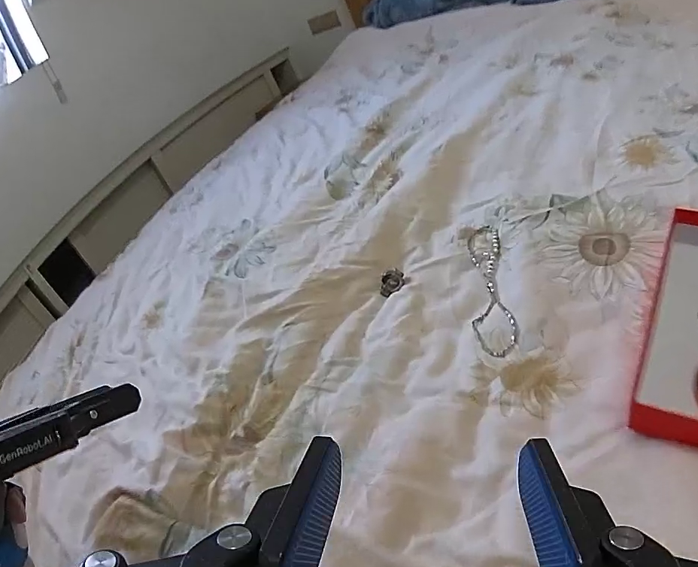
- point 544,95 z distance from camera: 71 cm
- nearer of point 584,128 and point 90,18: Point 584,128
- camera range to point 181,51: 169 cm
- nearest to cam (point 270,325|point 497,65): Point 270,325
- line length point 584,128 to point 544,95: 17 cm
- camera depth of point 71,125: 136 cm
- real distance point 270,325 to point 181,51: 170 cm
